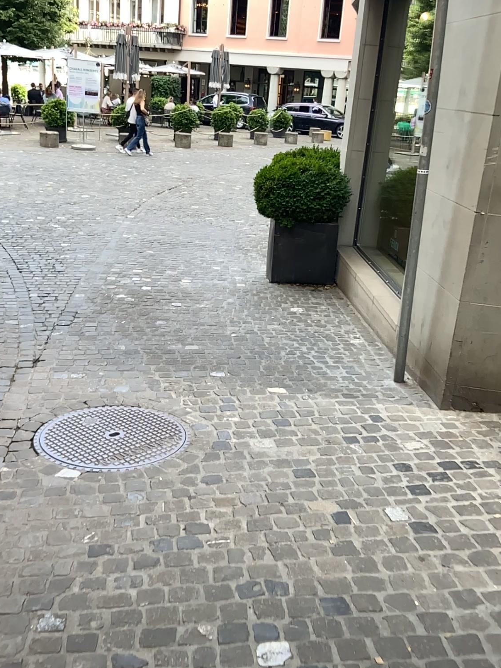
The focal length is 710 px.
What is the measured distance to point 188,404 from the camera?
149 inches

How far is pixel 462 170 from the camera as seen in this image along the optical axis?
3.72m

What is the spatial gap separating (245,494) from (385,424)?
101 centimetres

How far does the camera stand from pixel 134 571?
238 cm

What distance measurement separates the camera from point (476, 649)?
6.84 ft

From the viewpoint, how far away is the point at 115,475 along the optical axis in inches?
118

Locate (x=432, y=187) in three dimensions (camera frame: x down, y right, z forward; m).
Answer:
(-0.82, 1.02, 3.99)

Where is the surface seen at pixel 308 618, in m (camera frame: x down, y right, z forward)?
(0.86, 0.18, 2.18)

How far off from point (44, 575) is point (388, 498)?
134cm

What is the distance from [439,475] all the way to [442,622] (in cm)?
96

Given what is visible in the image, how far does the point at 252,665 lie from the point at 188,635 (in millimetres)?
215

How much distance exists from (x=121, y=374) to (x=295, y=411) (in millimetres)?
1074

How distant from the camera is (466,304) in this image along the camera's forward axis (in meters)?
3.74

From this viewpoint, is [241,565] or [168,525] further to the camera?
[168,525]

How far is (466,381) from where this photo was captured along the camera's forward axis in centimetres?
387

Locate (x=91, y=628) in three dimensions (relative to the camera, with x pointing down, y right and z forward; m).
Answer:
(0.86, -0.47, 2.11)

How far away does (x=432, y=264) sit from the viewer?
3.95 m

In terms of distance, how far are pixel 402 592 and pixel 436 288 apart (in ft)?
6.50

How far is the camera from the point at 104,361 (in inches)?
170
